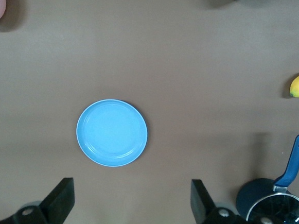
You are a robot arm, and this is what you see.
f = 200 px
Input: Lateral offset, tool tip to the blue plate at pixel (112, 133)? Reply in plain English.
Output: Taken left-right from the claw, the blue plate at pixel (112, 133) is located 0.086 m left.
